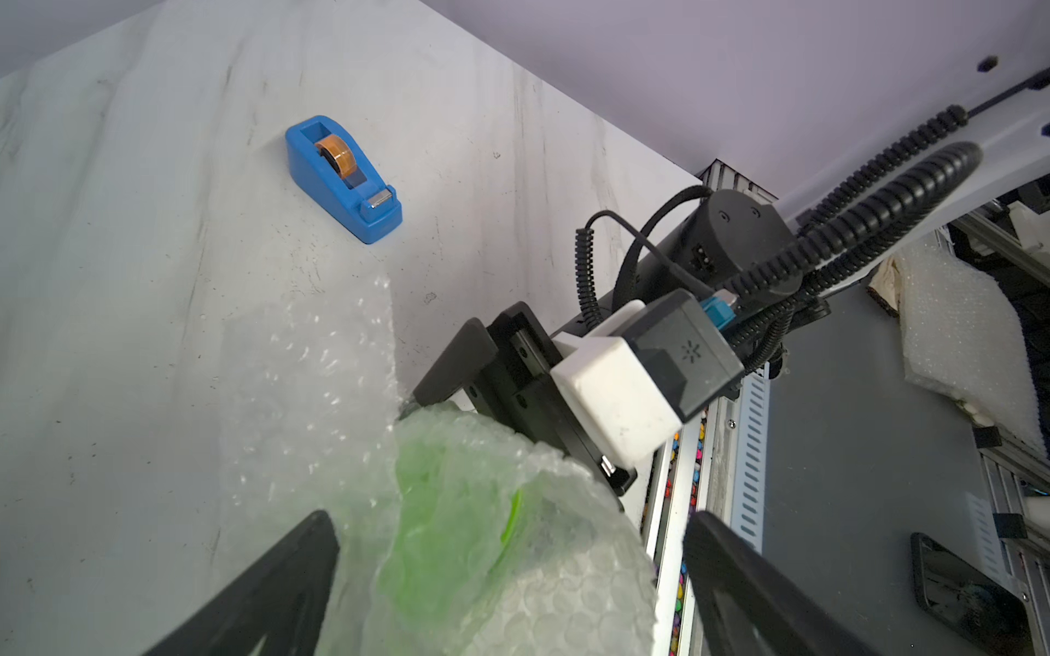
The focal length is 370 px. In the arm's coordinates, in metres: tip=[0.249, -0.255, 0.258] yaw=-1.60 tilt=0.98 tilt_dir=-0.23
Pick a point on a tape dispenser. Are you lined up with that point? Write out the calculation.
Tape dispenser: pixel (321, 185)
Where the gripper would land if lowered vertically: (434, 530)
Offset right in the image ≈ -0.139 m
Offset up in the image ≈ 0.275 m
Image right, in the arm's axes = (cos(yaw), sin(yaw)) = (cos(-1.60), sin(-1.60)) = (-0.029, -1.000)
Image up, in the arm's axes = (-sin(yaw), cos(yaw)) = (1.000, -0.029)
Move = offset right × image right + offset up × image up = -0.139 × (-0.029, -1.000) + 0.275 × (1.000, -0.029) = (0.279, 0.131) m
Target = tip + move = (0.249, -0.255) + (0.279, 0.131) = (0.528, -0.124) m
Length of the move = √(0.279² + 0.131²) = 0.308 m
Lined up (within 0.02 m)? 0.308 ≥ 0.02, so no
